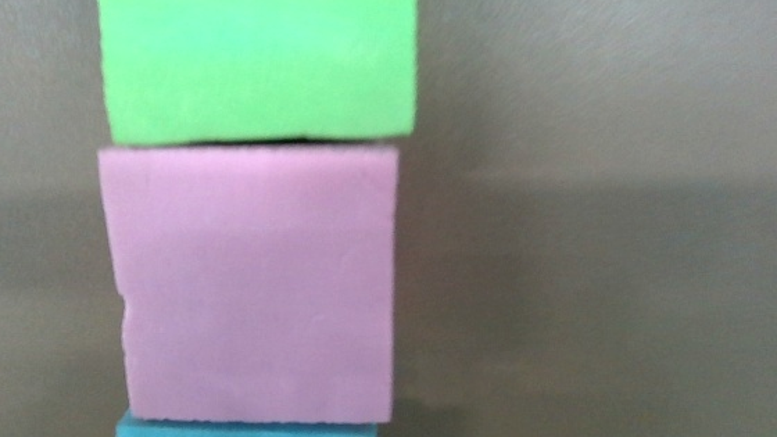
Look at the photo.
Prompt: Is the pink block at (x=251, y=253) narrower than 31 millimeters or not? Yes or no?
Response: No

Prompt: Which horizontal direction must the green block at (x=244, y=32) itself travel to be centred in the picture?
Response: right

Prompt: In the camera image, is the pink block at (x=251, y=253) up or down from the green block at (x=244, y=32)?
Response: down

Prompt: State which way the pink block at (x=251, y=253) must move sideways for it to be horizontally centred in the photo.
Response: right

